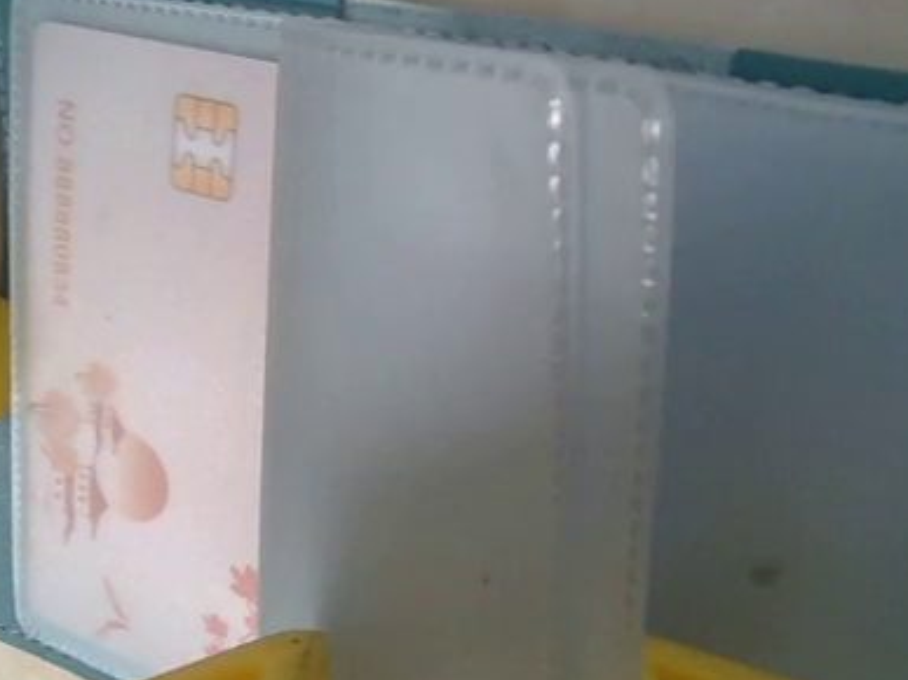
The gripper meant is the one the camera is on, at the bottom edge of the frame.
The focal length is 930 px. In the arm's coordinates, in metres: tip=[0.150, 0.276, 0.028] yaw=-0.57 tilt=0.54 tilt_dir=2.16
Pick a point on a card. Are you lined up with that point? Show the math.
Card: pixel (134, 341)
Where the gripper would land: (459, 675)
Offset right in the picture ≈ -0.054 m
Offset up in the picture ≈ 0.026 m
Picture right, in the arm's axes = (cos(yaw), sin(yaw)) = (cos(-0.57), sin(-0.57)) = (0.842, -0.540)
Picture up, in the arm's axes = (-sin(yaw), cos(yaw)) = (0.540, 0.842)
Move = offset right × picture right + offset up × picture up = -0.054 × (0.842, -0.540) + 0.026 × (0.540, 0.842) = (-0.031, 0.051) m
Target = tip + move = (0.150, 0.276) + (-0.031, 0.051) = (0.119, 0.327) m
Distance to move = √((-0.031)² + 0.051²) = 0.060 m
Lined up (within 0.02 m)? 0.060 ≥ 0.02, so no
